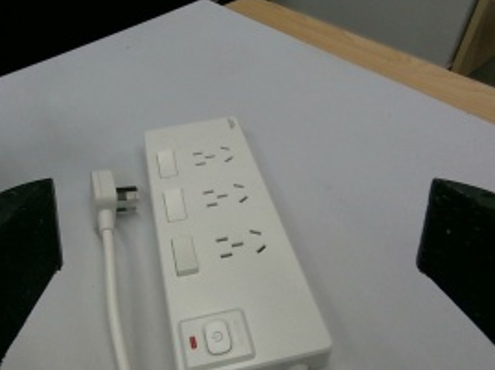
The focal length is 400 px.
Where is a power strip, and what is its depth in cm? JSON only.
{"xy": [247, 323], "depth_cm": 22.4}
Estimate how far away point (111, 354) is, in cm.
24.0
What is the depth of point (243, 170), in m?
0.31
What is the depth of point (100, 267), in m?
0.28
